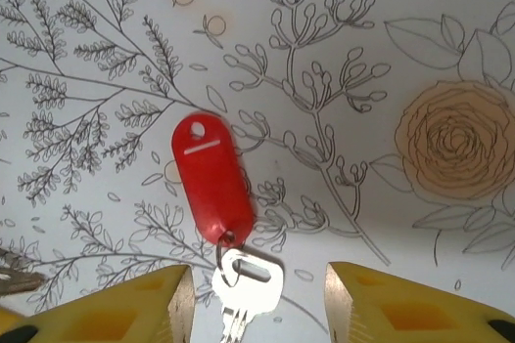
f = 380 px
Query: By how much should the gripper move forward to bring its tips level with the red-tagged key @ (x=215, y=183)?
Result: Roughly 4.7 cm
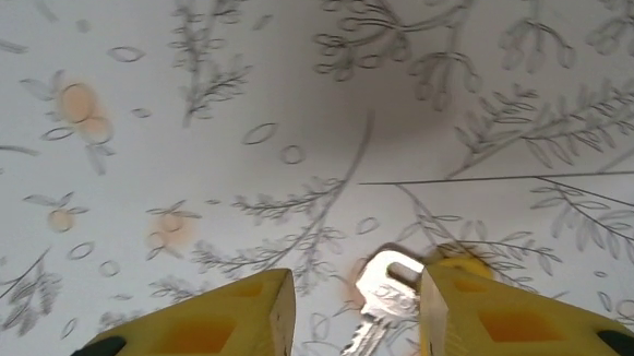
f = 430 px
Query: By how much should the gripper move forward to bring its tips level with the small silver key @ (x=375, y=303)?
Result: Roughly 2.7 cm
